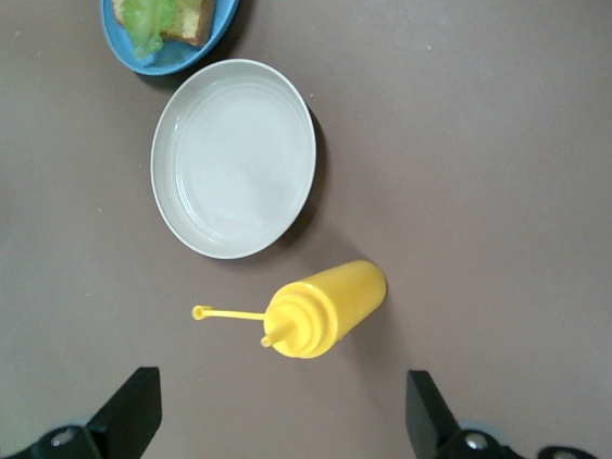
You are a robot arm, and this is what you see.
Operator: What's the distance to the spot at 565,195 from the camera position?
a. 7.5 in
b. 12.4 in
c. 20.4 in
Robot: b. 12.4 in
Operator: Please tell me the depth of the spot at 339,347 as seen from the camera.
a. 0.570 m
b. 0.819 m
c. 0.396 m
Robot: c. 0.396 m
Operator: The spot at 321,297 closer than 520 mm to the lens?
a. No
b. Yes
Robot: b. Yes
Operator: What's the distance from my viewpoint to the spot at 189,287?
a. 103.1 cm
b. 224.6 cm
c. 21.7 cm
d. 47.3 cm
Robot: d. 47.3 cm
